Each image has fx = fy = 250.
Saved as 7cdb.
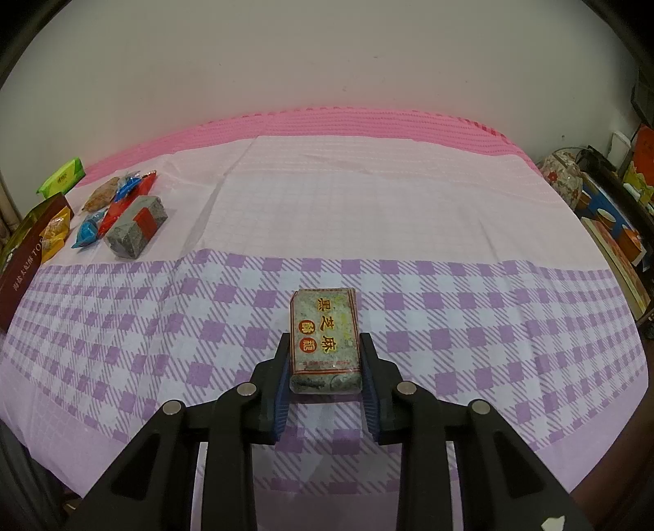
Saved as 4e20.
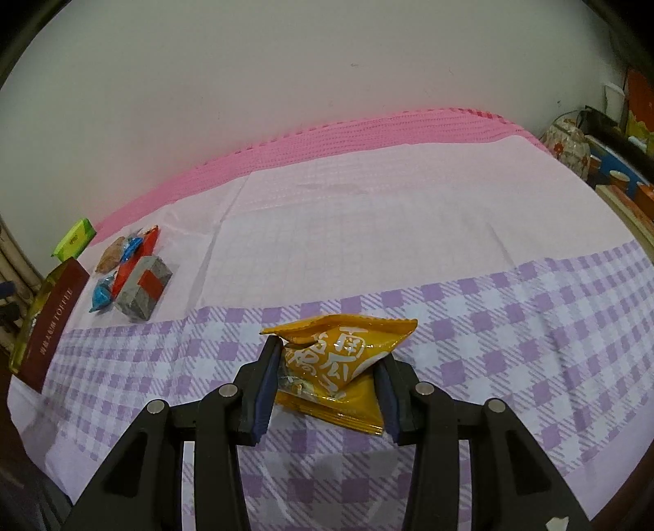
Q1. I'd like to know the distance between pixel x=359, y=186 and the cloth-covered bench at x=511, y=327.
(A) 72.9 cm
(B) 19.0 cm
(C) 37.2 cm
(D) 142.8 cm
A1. (B) 19.0 cm

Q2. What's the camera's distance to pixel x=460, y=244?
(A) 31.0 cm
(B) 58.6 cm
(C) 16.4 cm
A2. (C) 16.4 cm

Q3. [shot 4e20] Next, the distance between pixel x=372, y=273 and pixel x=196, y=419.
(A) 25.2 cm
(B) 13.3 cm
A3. (B) 13.3 cm

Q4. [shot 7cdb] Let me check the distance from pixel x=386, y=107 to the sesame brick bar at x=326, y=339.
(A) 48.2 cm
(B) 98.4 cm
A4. (A) 48.2 cm

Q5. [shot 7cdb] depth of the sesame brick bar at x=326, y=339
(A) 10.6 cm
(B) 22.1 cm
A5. (A) 10.6 cm

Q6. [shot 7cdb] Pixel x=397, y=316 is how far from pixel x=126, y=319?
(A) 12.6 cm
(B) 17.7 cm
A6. (B) 17.7 cm

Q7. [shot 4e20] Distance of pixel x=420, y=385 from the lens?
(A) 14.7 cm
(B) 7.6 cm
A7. (B) 7.6 cm

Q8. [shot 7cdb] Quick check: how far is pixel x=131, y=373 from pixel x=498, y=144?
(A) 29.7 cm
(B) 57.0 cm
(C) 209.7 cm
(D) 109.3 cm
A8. (B) 57.0 cm

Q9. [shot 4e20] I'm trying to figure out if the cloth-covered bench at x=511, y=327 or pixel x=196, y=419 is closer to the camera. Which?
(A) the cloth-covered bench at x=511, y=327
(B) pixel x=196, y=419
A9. (B) pixel x=196, y=419

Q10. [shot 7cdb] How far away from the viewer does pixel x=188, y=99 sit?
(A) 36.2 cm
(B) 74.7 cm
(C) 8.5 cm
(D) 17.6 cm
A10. (A) 36.2 cm

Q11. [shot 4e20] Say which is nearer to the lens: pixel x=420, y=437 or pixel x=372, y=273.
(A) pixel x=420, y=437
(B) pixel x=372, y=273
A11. (A) pixel x=420, y=437

